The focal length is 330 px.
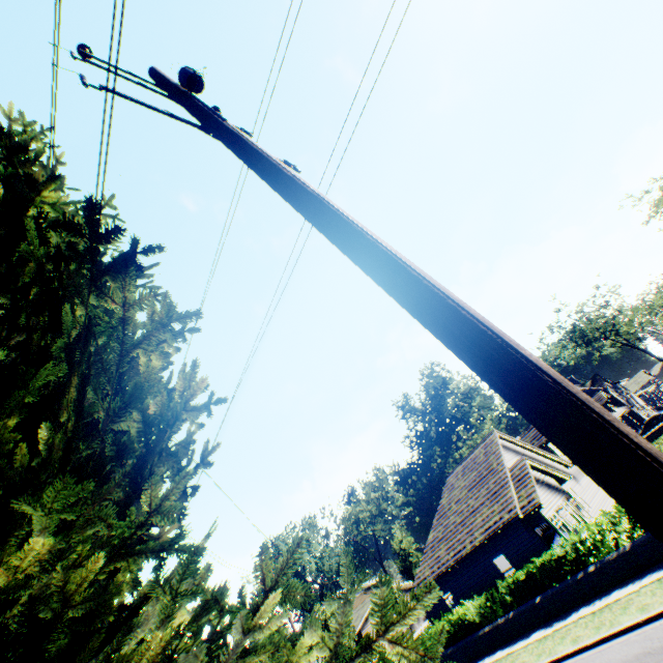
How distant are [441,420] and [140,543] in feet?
265

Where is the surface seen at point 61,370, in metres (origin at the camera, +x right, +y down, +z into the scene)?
(-1.76, 0.25, 2.16)

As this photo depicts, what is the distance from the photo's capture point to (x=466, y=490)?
2298cm

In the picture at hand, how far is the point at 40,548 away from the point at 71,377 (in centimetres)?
83

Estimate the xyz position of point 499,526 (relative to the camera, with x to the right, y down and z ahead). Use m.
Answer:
(9.32, 10.81, 18.34)

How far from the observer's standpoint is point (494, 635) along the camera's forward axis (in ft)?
51.9

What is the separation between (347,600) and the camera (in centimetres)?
146

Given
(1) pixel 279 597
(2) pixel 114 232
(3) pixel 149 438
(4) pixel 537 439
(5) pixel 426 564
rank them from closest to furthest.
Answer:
(1) pixel 279 597 → (3) pixel 149 438 → (2) pixel 114 232 → (5) pixel 426 564 → (4) pixel 537 439

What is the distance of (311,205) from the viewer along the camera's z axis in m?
2.21

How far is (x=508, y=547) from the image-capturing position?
59.9ft

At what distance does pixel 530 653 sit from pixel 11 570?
18.1 metres

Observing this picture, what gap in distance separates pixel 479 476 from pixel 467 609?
760cm

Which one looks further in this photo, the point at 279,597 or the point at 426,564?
the point at 426,564

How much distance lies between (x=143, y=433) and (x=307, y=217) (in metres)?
1.92

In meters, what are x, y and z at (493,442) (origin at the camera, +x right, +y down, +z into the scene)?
(11.23, 7.72, 22.97)

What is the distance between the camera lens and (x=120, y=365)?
2281mm

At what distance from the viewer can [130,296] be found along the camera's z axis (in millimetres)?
2354

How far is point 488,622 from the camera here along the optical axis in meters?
16.7

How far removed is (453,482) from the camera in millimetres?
25125

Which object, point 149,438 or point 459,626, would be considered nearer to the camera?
point 149,438

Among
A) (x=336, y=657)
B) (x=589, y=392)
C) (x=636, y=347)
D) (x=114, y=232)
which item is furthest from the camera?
(x=636, y=347)

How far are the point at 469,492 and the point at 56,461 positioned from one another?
25553 millimetres

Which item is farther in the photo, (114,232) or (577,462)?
(114,232)
